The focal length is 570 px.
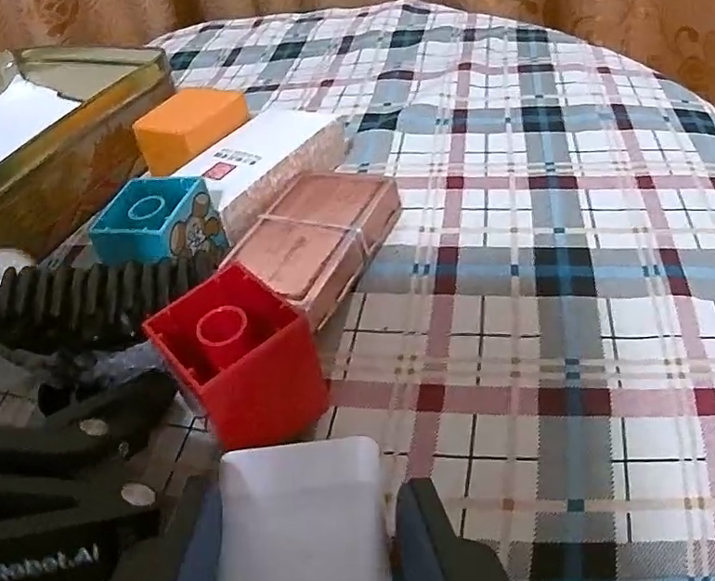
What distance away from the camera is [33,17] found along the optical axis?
0.471 meters

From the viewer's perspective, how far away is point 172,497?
146 millimetres

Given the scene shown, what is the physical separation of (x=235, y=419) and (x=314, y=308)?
1.83 inches

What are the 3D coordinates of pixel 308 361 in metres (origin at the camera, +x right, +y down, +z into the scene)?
(-0.012, 0.018, 0.142)

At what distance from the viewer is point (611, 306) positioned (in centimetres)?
17.1

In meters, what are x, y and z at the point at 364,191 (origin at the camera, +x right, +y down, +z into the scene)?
(0.003, -0.036, 0.208)

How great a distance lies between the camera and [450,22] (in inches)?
14.14

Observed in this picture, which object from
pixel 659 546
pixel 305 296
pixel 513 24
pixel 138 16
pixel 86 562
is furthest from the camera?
pixel 138 16

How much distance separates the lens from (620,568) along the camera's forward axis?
0.111m

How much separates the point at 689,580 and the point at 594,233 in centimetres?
12.7

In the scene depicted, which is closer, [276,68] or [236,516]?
[236,516]

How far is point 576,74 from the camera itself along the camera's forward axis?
28.4 centimetres

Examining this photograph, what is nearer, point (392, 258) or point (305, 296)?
point (305, 296)

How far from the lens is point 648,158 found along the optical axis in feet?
0.735

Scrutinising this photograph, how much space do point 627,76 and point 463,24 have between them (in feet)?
0.403

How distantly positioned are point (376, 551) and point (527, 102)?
0.241 m

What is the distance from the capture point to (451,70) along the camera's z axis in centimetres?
30.7
